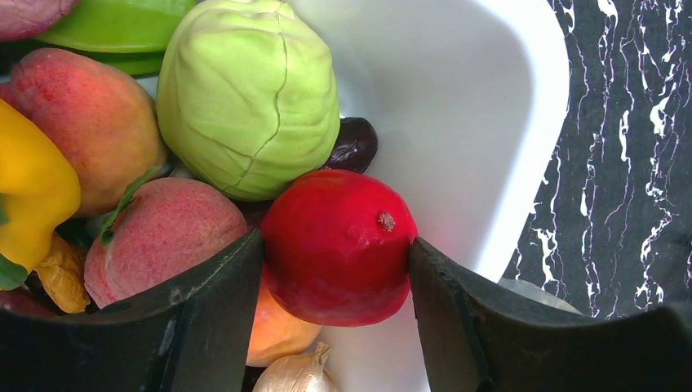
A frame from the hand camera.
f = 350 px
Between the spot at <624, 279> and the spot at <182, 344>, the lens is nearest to the spot at <182, 344>.
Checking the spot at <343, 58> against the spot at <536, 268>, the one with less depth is the spot at <343, 58>.
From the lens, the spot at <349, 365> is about 7.6 inches away.
